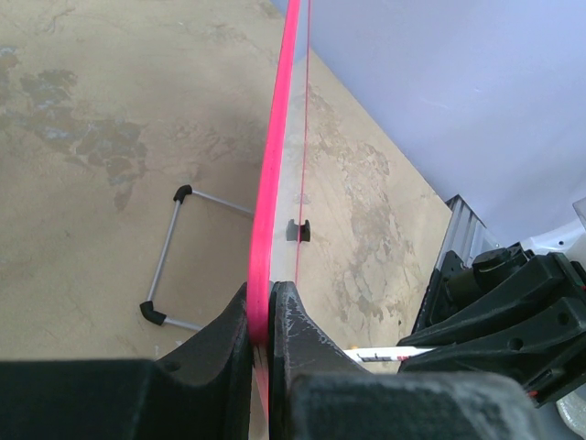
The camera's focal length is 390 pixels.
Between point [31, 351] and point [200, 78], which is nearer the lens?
point [31, 351]
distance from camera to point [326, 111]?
0.718 m
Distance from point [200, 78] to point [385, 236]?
0.370 m
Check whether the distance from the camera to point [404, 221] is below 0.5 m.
no
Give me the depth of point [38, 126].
0.367 m
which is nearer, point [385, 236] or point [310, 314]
point [310, 314]
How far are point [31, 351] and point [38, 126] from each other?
0.208 m
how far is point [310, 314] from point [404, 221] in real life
0.312 m
